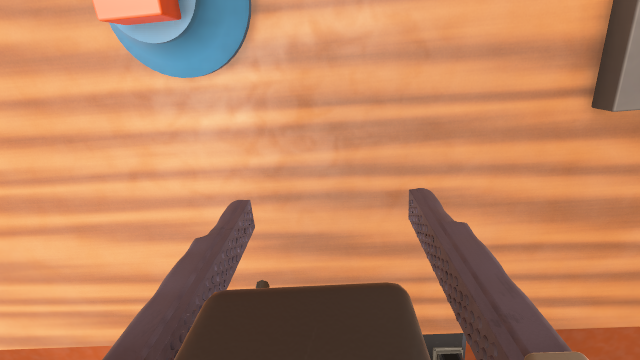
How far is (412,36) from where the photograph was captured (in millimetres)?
267

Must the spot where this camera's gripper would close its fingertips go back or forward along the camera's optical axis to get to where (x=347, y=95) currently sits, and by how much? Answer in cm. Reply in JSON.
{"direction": "forward", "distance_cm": 11.8}

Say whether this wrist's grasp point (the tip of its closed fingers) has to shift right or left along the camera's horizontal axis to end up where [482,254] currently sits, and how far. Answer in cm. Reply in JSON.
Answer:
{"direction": "right", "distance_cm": 4.8}

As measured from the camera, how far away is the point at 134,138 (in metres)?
0.307

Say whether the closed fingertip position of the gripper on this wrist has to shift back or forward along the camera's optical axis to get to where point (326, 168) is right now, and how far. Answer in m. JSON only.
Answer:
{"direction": "forward", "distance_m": 0.143}

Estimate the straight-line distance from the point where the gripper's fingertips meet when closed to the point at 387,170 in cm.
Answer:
15.6

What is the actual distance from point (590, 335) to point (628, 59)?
5.530 feet

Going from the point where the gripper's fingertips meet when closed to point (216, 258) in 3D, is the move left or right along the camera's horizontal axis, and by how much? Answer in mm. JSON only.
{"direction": "left", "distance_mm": 43}

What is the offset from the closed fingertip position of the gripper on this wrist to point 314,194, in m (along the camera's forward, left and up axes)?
(0.153, 0.010, 0.001)

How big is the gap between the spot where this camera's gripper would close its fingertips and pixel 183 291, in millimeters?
85

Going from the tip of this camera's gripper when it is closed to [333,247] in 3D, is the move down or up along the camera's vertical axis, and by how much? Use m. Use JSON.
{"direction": "down", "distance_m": 0.057}

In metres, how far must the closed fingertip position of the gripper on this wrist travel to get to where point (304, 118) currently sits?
0.147

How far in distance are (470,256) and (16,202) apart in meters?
0.434

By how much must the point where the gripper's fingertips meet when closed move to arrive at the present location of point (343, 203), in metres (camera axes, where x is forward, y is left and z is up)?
(0.155, -0.019, -0.009)

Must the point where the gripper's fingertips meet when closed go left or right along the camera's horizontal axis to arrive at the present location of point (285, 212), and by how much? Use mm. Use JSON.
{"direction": "left", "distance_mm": 40}

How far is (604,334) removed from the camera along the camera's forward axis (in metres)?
1.400

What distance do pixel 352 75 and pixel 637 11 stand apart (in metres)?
0.210

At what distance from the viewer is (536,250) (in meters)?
0.335

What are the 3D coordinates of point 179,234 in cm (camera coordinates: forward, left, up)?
(34.3, 15.0, -5.8)

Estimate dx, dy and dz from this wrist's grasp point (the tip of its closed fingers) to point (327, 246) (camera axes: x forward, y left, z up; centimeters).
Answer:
(17.4, -0.3, -5.6)
